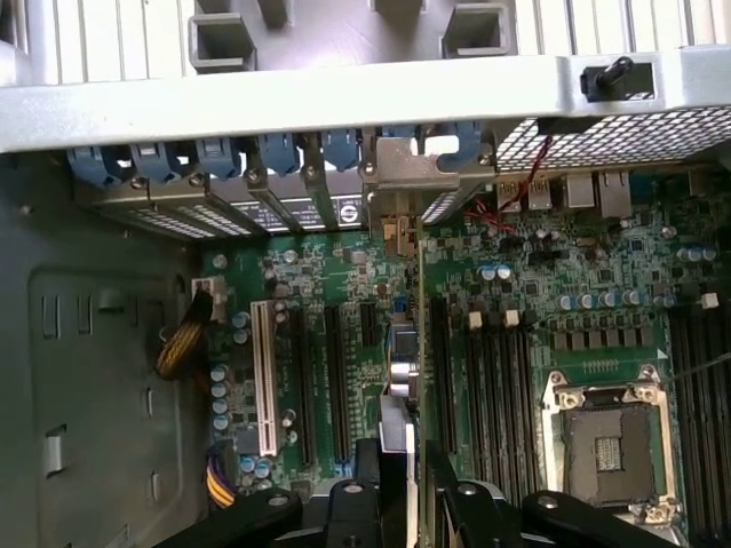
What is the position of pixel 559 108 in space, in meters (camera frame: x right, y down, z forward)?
(0.051, -0.044, 0.119)

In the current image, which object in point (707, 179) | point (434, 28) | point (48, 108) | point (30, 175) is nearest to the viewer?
point (48, 108)

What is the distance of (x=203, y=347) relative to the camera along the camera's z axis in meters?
0.26

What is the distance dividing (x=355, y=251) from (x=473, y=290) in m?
0.07

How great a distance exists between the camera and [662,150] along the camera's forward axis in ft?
0.72

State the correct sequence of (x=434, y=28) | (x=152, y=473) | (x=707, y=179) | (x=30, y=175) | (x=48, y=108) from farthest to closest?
(x=434, y=28) → (x=707, y=179) → (x=152, y=473) → (x=30, y=175) → (x=48, y=108)

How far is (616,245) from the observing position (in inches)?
10.65

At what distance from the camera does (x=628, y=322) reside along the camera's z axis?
26.7cm

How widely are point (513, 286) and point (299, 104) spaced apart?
0.19 meters

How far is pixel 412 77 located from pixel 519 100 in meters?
0.03

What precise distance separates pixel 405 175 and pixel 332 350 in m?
0.14

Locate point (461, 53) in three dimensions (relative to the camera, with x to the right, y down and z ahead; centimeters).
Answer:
(5.4, -12.5, 25.5)

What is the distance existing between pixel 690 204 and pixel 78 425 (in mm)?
334

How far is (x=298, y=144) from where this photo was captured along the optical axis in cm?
15.5

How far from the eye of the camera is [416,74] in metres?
0.12

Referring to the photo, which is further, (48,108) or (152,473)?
(152,473)

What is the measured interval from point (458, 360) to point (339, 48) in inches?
8.31

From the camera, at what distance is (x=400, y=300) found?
266 mm

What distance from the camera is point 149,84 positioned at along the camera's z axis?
0.12 metres

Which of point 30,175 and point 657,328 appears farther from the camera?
point 657,328

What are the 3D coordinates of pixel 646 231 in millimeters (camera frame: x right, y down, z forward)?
(171, -26, 272)

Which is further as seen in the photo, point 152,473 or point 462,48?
point 462,48

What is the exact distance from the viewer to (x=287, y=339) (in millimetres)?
263
